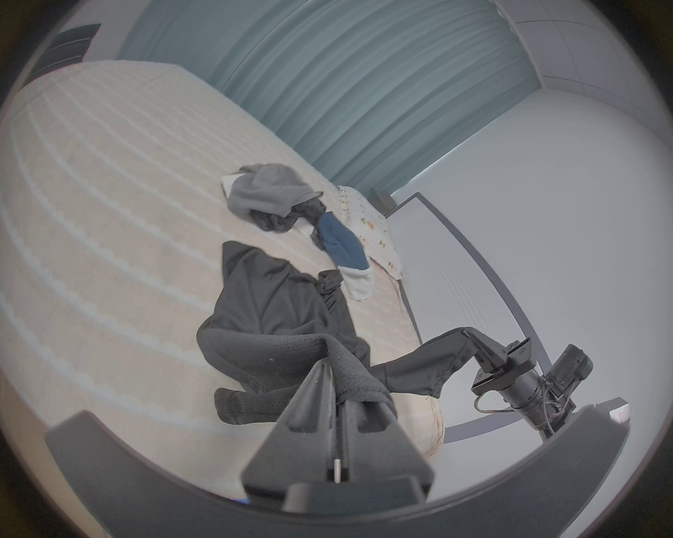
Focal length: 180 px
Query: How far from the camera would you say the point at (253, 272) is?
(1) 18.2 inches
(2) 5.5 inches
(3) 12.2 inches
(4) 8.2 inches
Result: 3
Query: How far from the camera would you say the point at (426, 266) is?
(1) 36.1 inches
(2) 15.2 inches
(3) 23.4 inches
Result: 1
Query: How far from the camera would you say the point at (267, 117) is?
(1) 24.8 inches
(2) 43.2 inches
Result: 2
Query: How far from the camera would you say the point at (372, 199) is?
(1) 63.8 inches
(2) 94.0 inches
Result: 1
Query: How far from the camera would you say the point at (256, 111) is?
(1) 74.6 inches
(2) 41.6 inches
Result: 2
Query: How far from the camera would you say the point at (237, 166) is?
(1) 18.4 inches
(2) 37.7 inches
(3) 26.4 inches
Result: 1
